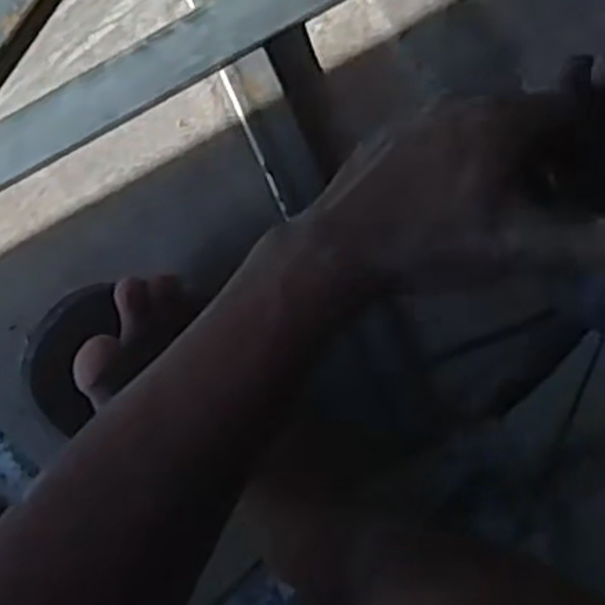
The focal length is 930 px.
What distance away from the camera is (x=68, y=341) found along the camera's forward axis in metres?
0.539

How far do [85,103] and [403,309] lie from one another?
24.1 centimetres

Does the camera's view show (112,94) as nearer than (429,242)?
No

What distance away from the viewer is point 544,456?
0.657 meters

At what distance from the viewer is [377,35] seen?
0.589m

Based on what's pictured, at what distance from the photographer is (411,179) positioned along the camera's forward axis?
1.299ft

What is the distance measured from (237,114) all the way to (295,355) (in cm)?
24.5

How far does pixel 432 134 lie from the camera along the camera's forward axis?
1.325ft

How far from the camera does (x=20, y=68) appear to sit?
569 millimetres

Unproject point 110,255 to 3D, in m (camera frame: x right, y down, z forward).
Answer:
(-0.125, -0.030, 0.591)

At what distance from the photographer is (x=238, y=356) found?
0.377 m

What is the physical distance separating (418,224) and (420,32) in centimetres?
24.9

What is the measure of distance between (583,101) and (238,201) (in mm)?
237

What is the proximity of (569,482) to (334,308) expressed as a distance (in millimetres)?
348

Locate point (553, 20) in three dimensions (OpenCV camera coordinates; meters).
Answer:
(0.154, -0.176, 0.585)

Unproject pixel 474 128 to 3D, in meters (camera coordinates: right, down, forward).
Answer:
(0.071, -0.074, 0.395)

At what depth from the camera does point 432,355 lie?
0.614 meters

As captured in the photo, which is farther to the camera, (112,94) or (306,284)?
(112,94)

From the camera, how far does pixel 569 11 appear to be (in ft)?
1.915

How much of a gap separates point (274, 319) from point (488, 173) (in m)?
0.106
